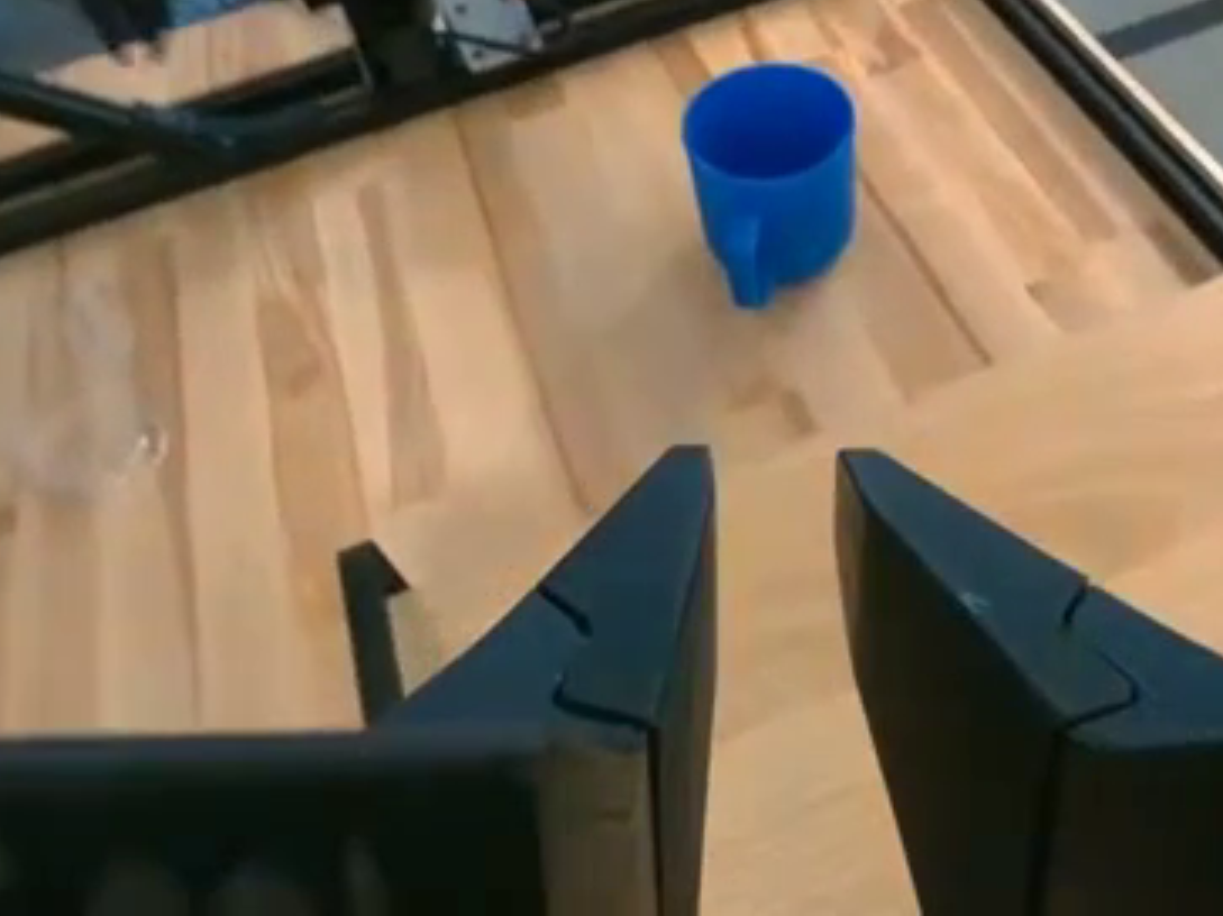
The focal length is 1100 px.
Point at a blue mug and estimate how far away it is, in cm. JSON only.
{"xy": [773, 122], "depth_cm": 57.5}
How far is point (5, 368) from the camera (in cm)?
62.8
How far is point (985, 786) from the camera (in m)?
0.072
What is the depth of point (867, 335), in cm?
56.7
